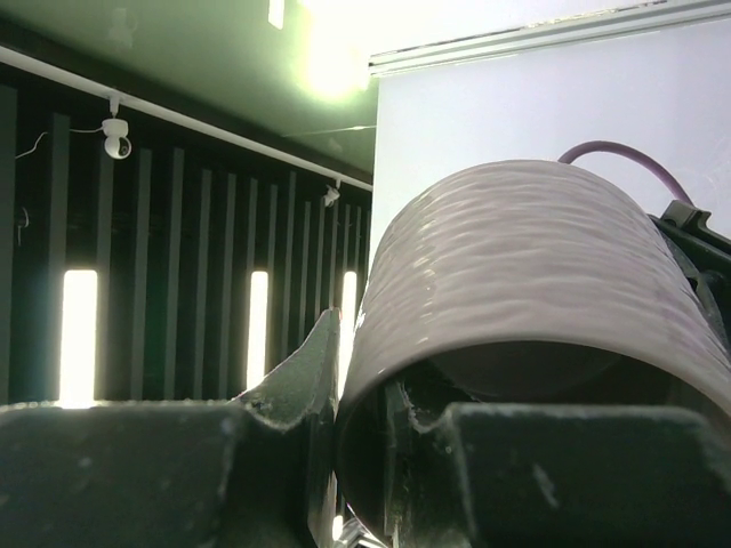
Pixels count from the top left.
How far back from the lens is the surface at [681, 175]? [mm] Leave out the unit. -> 701
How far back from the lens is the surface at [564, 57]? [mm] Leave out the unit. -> 778
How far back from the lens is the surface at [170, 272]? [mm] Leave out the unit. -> 1831
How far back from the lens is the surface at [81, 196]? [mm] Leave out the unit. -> 1573
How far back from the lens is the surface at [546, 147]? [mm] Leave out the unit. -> 796
